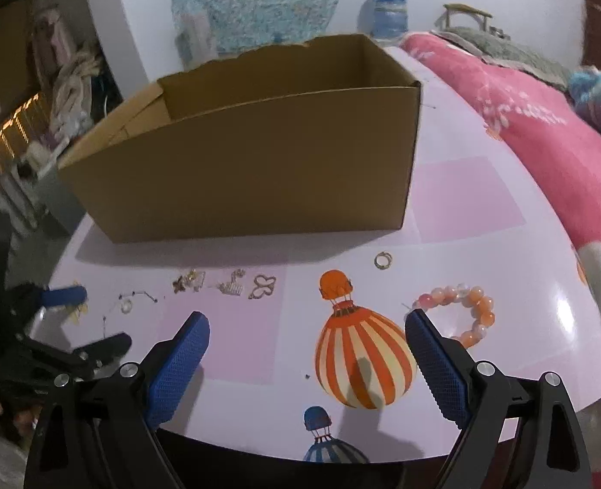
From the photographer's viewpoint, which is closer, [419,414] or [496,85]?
[419,414]

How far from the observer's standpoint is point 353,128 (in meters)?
0.13

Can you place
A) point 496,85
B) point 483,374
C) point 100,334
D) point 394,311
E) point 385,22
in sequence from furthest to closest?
point 385,22 > point 496,85 > point 100,334 > point 394,311 > point 483,374

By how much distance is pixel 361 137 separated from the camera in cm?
13.1

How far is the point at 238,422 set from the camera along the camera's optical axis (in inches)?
5.03

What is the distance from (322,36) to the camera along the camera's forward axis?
243 mm

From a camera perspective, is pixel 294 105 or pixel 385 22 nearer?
pixel 294 105

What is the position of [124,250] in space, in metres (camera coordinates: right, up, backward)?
(-0.185, -0.007, -0.234)

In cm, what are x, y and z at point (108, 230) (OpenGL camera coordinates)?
(-20.3, 1.4, -22.6)

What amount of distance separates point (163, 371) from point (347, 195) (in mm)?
143

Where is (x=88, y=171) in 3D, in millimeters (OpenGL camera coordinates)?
(-173, 59, -158)

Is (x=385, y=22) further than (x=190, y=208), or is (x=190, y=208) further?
(x=385, y=22)

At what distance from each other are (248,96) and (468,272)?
0.33 meters

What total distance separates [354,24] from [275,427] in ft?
6.96

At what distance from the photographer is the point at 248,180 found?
0.538 ft

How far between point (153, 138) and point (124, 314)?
0.487 feet

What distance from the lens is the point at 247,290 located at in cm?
18.2

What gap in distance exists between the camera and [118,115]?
23.1cm

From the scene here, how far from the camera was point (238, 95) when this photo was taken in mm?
309

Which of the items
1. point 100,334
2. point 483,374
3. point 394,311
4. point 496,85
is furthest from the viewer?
point 496,85

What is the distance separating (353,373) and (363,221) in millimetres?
104

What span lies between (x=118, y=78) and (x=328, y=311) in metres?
1.96

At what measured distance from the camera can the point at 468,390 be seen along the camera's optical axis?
0.06 meters
